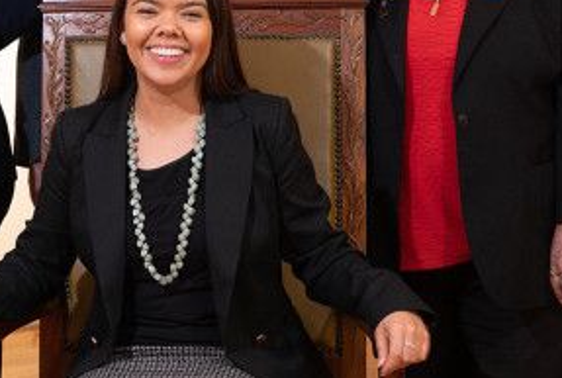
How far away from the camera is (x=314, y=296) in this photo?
2551mm

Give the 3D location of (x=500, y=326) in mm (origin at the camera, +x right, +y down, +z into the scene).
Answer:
(421, 263, 2782)

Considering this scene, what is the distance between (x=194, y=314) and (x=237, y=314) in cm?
8

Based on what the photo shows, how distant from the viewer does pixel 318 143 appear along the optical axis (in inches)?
110

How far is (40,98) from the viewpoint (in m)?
2.88

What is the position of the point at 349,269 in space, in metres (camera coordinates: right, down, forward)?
(0.12, 0.14, 2.49)

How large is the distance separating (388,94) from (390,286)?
477 mm

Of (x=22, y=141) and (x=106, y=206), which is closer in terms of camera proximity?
(x=106, y=206)

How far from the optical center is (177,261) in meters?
2.45

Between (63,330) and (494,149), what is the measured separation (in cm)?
89

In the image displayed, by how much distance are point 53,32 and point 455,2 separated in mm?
782

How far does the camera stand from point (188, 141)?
251 cm

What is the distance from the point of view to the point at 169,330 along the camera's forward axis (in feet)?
8.16

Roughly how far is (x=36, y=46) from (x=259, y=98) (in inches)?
23.5

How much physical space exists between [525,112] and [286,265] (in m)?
0.54

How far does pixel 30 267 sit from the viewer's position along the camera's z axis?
8.23 feet

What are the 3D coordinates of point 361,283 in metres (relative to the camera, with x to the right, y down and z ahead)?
(0.14, 0.16, 2.46)

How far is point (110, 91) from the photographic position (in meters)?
2.58

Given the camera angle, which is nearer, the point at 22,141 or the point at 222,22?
the point at 222,22

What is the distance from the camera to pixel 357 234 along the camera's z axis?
2.75m
